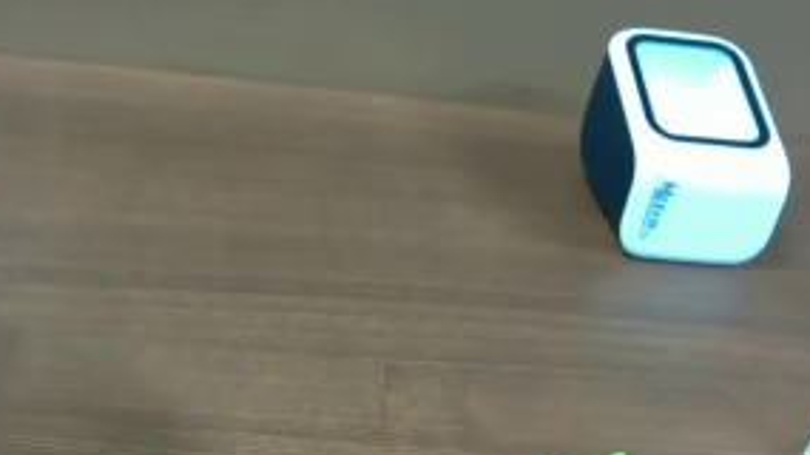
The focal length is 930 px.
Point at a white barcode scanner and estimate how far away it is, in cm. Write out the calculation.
Location: (689, 172)
Opposite edges: (581, 139), (785, 153)
Apparent span = sqrt((785 - 581)^2 + (153 - 139)^2) = 204 px
Real span ≈ 11.2 cm
Depth = focal length * real span / apparent span = 930 * 11.2 / 204 = 51.1 cm
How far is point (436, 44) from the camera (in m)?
0.616
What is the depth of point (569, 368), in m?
0.434
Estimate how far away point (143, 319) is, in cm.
42.7
